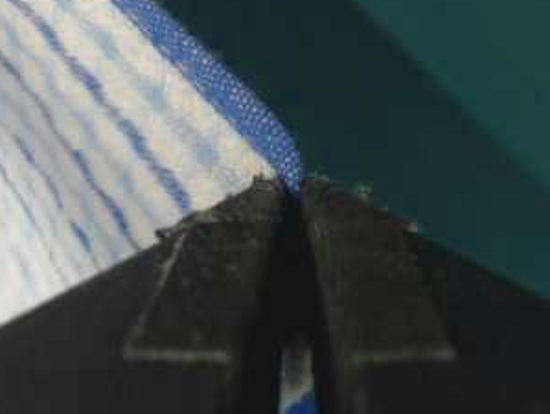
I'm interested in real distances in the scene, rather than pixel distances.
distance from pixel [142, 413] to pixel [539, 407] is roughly 2.7cm
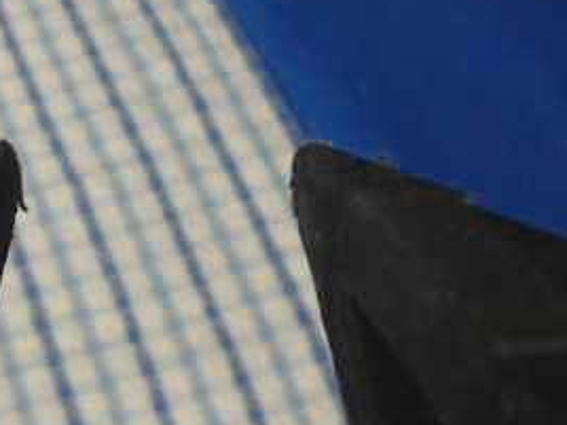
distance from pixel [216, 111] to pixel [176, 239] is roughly 5.9cm
